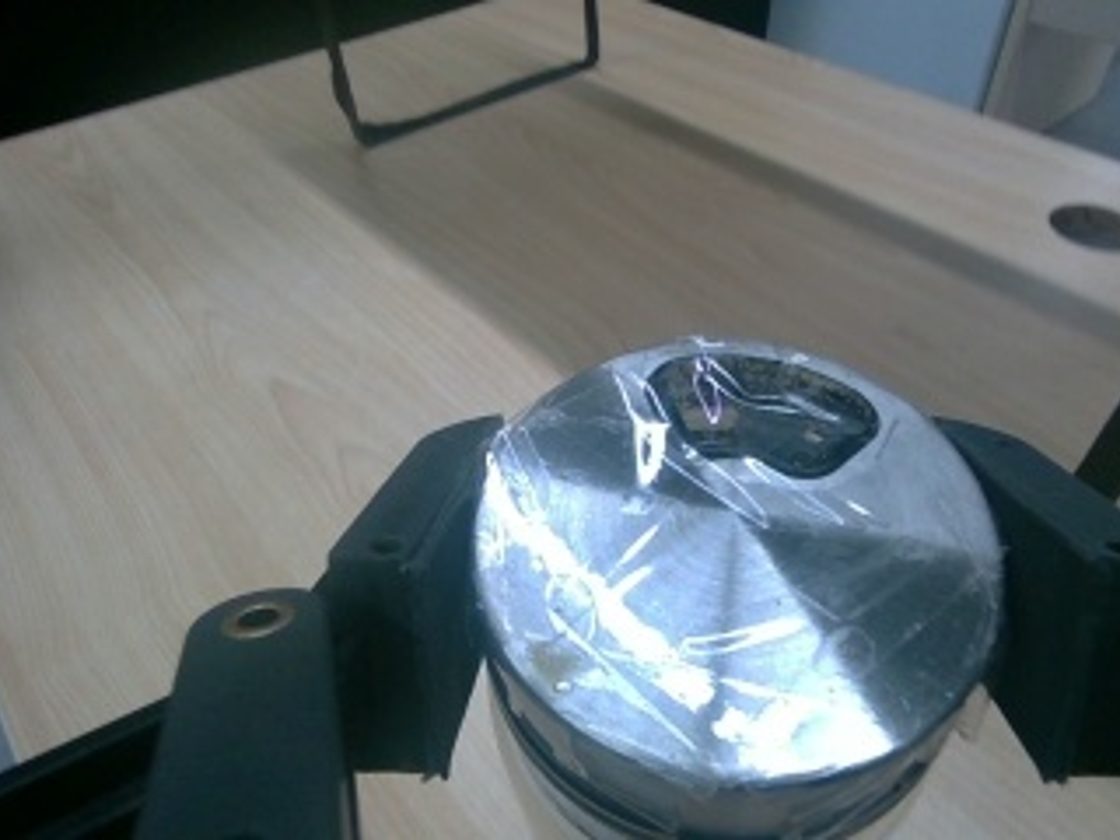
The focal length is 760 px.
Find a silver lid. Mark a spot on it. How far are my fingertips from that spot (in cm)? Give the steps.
Where the fingertips would meet: at (706, 464), depth ≈ 11.2 cm
Silver lid: at (743, 558), depth ≈ 8.4 cm
Ahead = object depth - fingertip depth = 8.4 - 11.2 = -2.8 cm
Right of the fingertips ≈ 0.2 cm
Down from the fingertips ≈ 0.9 cm
Total distance = sqrt(ahead^2 + right^2 + down^2) = sqrt((-2.8)^2 + 0.2^2 + 0.9^2) = 2.9 cm
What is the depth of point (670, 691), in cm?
7.5
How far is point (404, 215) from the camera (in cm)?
47.3
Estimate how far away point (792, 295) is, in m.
0.412
